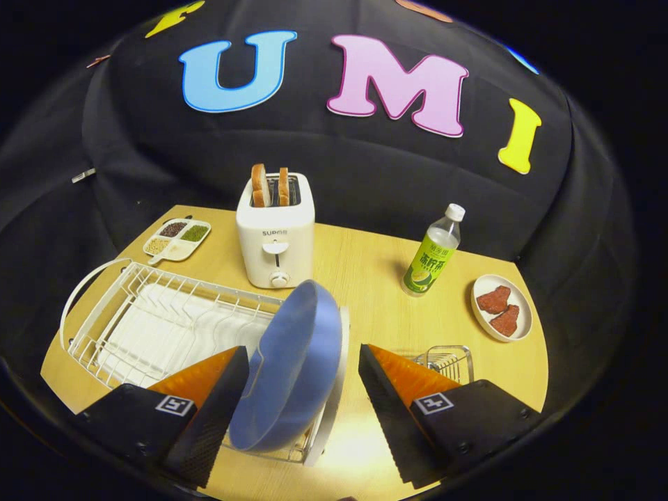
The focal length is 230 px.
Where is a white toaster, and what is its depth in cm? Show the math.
Pixel: (275, 228)
Endpoints: (240, 235), (313, 227)
Size in pixels = sqrt((313 - 240)^2 + (235 - 227)^2) = 73 px
True size ≈ 10.8 cm
Depth = focal length * true size / size in pixels = 230 * 10.8 / 73 = 34.0 cm
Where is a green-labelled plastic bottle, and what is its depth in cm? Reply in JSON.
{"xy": [439, 244], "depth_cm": 32.5}
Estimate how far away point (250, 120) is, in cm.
44.4
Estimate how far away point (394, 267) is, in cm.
47.7
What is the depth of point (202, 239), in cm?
49.5
